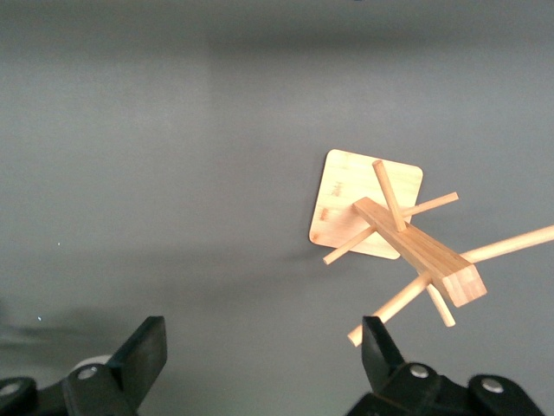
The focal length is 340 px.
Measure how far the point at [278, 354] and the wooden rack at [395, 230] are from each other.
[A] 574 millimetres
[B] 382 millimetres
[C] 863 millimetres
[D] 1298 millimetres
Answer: B
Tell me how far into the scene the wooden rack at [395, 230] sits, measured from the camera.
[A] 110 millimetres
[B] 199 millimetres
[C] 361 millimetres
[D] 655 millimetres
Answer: C
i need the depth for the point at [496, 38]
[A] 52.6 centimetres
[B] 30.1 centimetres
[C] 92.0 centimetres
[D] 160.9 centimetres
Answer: A
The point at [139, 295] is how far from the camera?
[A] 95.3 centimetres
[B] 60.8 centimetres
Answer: B
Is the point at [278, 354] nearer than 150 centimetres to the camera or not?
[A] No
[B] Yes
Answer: B
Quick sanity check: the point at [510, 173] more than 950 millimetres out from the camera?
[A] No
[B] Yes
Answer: A
